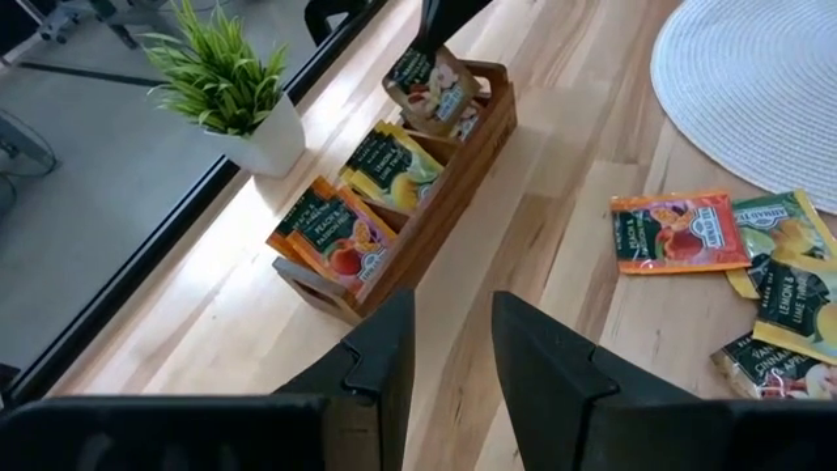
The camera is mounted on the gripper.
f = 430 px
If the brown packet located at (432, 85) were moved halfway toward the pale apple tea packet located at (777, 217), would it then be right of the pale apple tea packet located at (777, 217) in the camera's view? no
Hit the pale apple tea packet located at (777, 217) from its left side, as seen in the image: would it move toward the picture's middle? no
